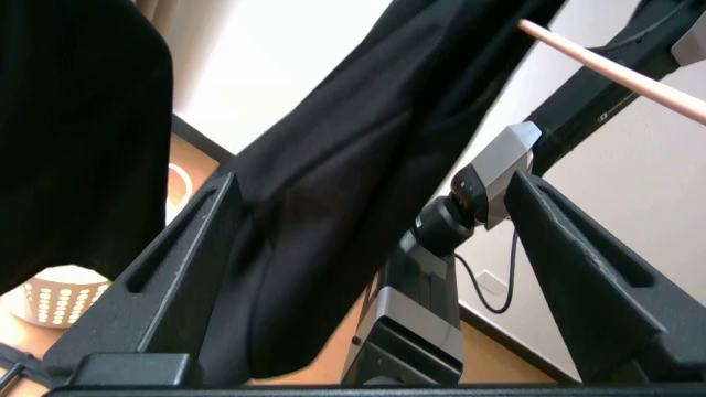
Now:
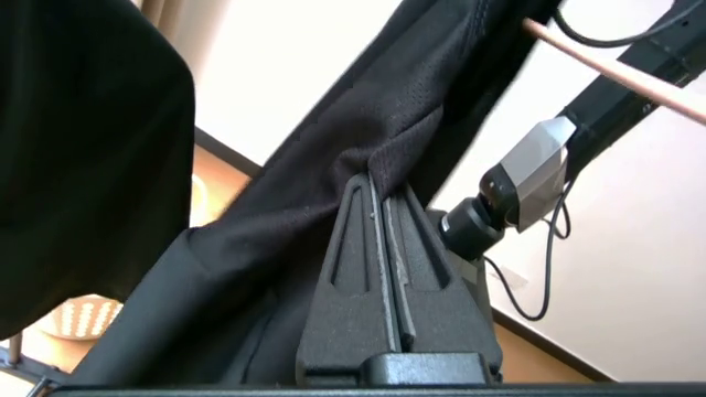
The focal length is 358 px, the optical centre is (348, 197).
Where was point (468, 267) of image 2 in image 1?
[438, 262]
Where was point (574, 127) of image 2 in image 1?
[539, 132]
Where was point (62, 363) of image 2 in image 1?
[36, 350]
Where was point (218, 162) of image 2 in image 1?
[207, 159]
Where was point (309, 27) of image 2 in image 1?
[302, 29]
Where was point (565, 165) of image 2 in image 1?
[530, 168]
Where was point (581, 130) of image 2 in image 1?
[546, 135]
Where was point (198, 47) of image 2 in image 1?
[191, 47]
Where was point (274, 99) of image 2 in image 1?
[264, 99]
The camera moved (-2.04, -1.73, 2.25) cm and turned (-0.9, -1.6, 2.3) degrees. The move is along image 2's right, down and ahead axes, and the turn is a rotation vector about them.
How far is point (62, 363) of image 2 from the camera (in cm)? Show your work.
In image 1: (36, 350)
Lens distortion: small
Without the rotation = (36, 350) rotated by (0.9, 1.6, -2.3) degrees = (61, 352)
Disparity in y = 352 − 363 = -11 px
Pixels from centre = 352 − 197 = 155 px
Depth = (focal length × move down − pixels from centre × move ahead) / disparity = (358 × (-1.73) − 155 × 2.25) / (-11) = (-619.34 − 348.75) / (-11) = -968.09 / (-11) = 88.0 cm
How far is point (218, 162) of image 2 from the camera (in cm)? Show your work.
In image 1: (207, 159)
Lens distortion: small
Without the rotation = (207, 159) rotated by (0.9, 1.6, -2.3) degrees = (217, 159)
Disparity in y = 159 − 162 = -3 px, too small to triangulate
Depth ≈ 193.1 cm
